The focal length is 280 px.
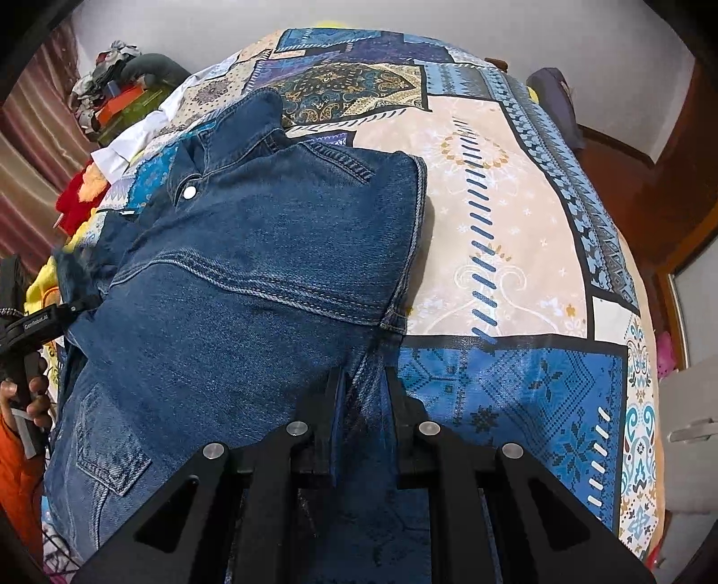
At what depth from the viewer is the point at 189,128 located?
39.1cm

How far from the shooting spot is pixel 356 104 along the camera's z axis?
243 mm

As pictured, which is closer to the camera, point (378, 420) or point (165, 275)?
point (378, 420)

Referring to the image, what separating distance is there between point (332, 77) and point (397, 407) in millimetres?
367

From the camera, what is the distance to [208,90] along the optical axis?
0.437m

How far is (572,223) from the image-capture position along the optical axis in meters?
0.142

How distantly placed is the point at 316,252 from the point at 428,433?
0.348 ft

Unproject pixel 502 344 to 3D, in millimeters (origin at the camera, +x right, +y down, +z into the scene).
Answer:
(71, 21, 125)

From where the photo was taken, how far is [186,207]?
0.817ft

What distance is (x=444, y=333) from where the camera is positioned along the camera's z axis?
13.7cm

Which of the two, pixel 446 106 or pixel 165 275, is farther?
pixel 446 106

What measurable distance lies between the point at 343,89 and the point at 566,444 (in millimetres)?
379

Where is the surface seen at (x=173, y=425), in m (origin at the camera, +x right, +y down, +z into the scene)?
(-0.095, 0.061, 0.104)

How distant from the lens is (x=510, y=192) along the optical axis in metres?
0.156

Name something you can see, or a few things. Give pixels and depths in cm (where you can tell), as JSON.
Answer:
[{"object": "patterned bedspread", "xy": [515, 215], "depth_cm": 14.9}, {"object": "chest pocket", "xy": [109, 458]}, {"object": "shiny metal button", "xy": [190, 192], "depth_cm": 25.8}, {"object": "blue denim jacket", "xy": [251, 287], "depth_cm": 13.2}]

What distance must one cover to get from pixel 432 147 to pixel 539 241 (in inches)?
4.48

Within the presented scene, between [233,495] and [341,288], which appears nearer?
[233,495]

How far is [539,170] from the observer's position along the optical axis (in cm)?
17.1
